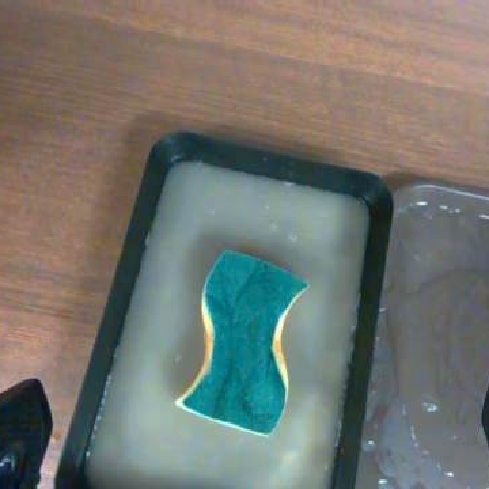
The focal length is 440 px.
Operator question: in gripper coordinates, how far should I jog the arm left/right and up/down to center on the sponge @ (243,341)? left 0.7 in, down 4.8 in
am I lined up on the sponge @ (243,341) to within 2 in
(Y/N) N
